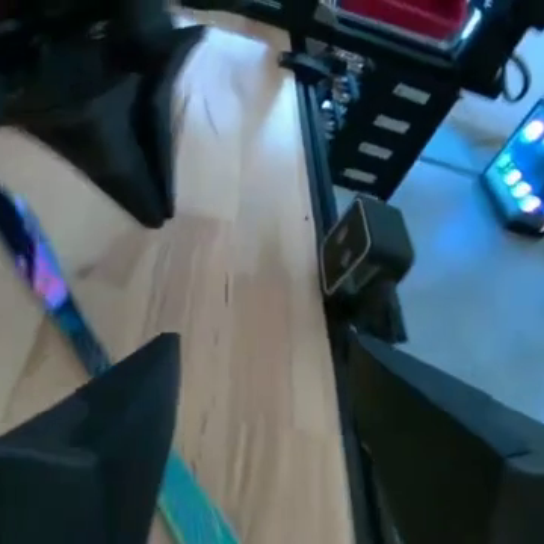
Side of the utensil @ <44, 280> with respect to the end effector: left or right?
To reach the utensil @ <44, 280>, the hand has to go left.
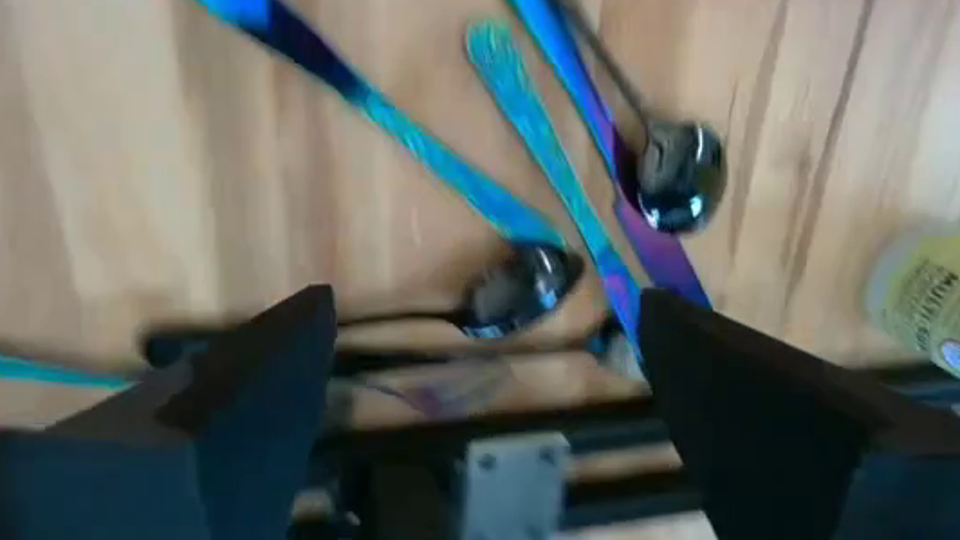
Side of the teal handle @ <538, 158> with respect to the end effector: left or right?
To reach the teal handle @ <538, 158>, the hand has to go right.
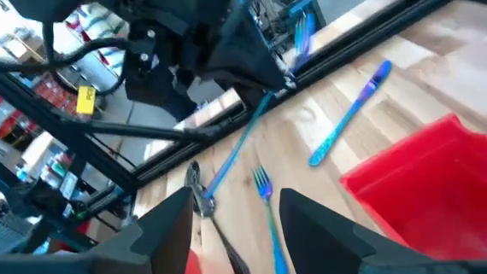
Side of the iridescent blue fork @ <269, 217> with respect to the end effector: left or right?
To reach the iridescent blue fork @ <269, 217>, the hand has to go right.
